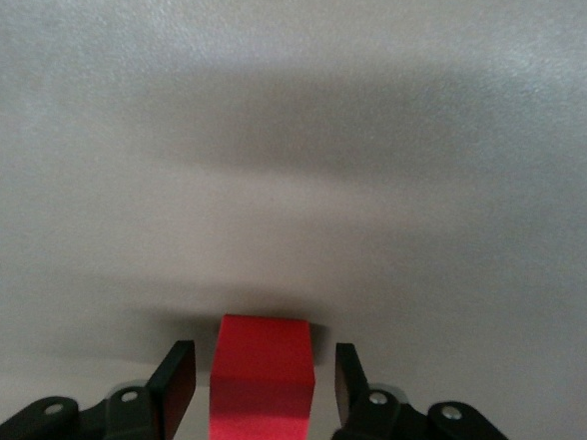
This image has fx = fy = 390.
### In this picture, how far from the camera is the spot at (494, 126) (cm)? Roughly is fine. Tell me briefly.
I'd say 13 cm.

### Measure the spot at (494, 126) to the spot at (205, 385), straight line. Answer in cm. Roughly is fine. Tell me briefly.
Roughly 15 cm in a straight line.

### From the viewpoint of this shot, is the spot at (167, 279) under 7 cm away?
no

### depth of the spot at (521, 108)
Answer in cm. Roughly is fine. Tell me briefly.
13 cm, roughly.

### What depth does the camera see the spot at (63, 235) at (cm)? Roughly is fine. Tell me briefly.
The depth is 14 cm.

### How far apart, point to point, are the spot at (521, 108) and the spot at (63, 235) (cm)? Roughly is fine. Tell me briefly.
I get 16 cm.

